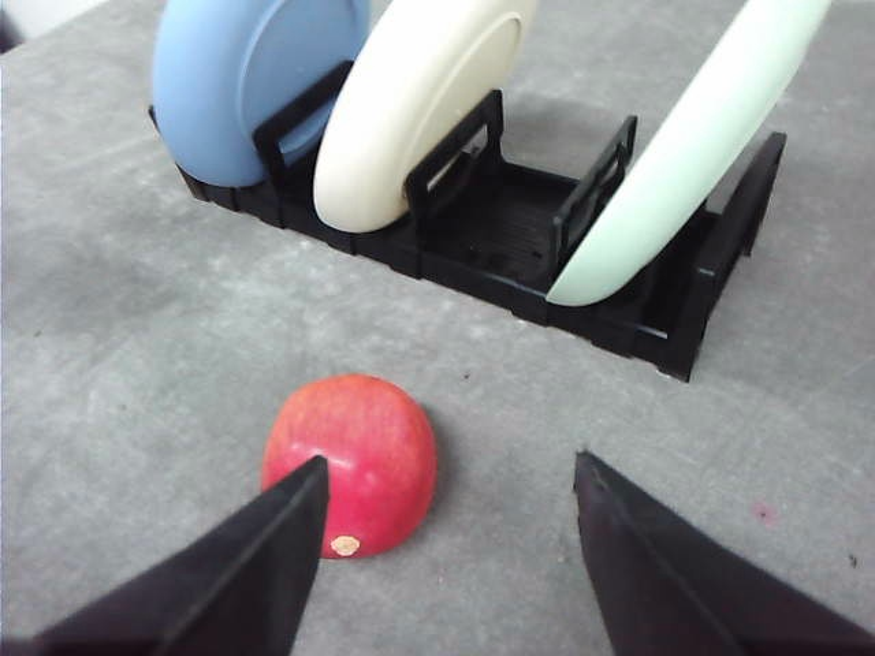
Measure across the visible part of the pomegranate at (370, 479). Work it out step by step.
Actual span ~ 8.0 cm
Edges: (293, 392), (414, 530)
Span in the image = sqrt((414 - 293)**2 + (530 - 392)**2) = 184 px
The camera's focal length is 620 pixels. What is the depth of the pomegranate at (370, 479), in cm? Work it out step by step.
Depth = focal length * actual span / span in the image = 620 * 8.0 / 184 = 27.0 cm
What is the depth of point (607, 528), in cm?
10.1
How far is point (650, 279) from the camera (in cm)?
29.8
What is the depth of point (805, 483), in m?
0.28
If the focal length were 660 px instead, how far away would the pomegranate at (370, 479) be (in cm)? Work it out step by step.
Depth = focal length * actual span / span in the image = 660 * 8.0 / 184 = 28.7 cm
